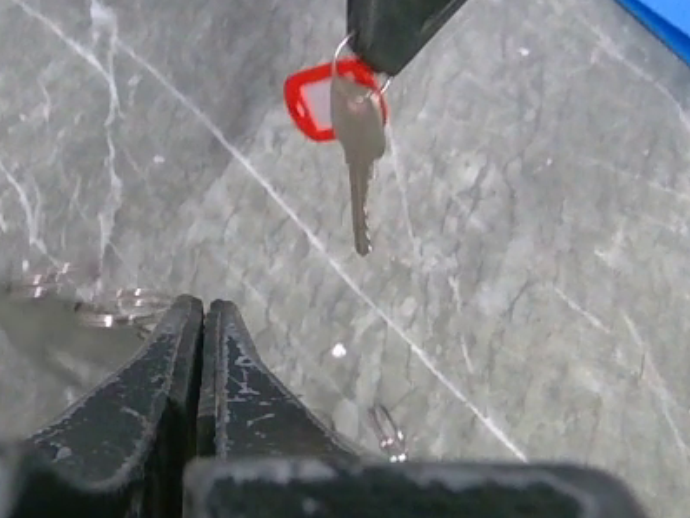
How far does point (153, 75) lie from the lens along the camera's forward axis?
1.291ft

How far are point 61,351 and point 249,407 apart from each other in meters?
0.247

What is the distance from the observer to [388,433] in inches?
12.68

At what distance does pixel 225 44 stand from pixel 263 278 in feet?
0.491

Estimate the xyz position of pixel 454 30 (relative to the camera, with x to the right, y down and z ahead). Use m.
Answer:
(0.063, -0.135, 0.449)

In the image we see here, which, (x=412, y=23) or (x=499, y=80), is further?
(x=499, y=80)

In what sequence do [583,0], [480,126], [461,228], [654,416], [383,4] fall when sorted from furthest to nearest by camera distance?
[583,0], [480,126], [461,228], [654,416], [383,4]

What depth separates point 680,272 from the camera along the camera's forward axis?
39.0 centimetres

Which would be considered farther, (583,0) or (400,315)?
(583,0)

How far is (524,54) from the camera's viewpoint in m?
0.448

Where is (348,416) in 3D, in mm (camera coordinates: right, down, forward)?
(0, 66, 322)

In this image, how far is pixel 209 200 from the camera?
1.186ft

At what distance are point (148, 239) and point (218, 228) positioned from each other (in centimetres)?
3.3

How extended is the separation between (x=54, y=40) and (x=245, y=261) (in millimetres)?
173

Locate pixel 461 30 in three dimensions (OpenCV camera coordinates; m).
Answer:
(0.067, -0.135, 0.450)

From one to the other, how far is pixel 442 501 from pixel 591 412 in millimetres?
330

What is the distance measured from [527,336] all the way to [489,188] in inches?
3.20

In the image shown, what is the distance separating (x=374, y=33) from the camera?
7.21 inches

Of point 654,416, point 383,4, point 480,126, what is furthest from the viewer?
point 480,126

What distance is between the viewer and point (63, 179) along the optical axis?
1.155ft

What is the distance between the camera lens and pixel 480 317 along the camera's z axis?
14.06 inches

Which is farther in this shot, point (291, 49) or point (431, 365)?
point (291, 49)

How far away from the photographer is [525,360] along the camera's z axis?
351 mm
